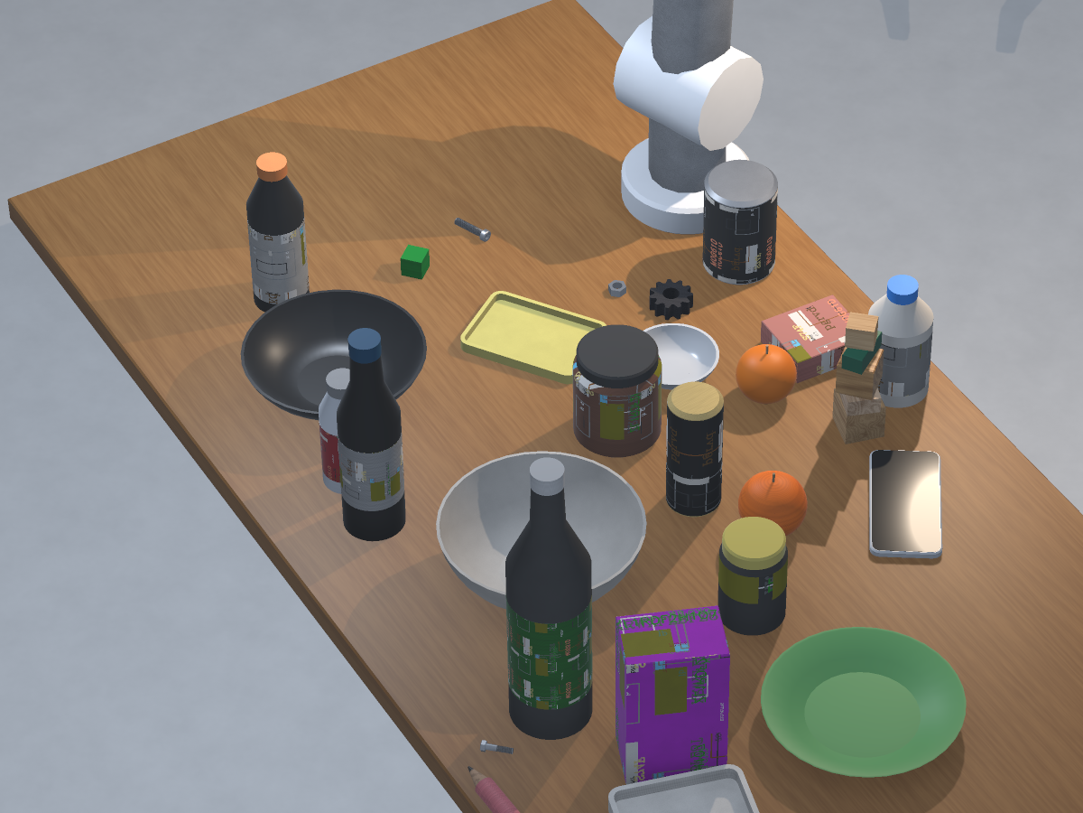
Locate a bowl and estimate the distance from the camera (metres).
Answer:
[503,513], 3.805 metres

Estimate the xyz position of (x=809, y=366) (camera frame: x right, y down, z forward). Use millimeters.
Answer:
(265, -40, 3957)

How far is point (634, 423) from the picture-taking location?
151.77 inches

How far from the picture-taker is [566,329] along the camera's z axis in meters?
4.02

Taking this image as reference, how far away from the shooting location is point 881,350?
3858 millimetres

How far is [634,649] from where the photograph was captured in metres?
3.49

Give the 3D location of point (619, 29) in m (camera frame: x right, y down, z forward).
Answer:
(0.107, -0.516, 5.498)

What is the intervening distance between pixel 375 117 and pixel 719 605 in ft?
2.71

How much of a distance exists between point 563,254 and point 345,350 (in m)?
0.27

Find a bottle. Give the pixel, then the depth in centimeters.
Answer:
[370, 445], 372.5 centimeters

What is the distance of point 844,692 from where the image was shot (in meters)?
3.65

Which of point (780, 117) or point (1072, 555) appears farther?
point (780, 117)

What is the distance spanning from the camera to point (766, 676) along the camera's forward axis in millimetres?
3644

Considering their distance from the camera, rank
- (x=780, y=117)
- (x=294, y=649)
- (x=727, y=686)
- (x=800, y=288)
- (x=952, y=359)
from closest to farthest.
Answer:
(x=727, y=686)
(x=800, y=288)
(x=294, y=649)
(x=952, y=359)
(x=780, y=117)

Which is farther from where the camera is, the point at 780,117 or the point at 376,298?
the point at 780,117

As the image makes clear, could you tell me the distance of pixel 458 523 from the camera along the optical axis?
12.373 ft

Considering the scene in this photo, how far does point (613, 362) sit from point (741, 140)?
5.023ft

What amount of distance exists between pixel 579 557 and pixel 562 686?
0.457ft

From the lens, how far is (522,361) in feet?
13.04
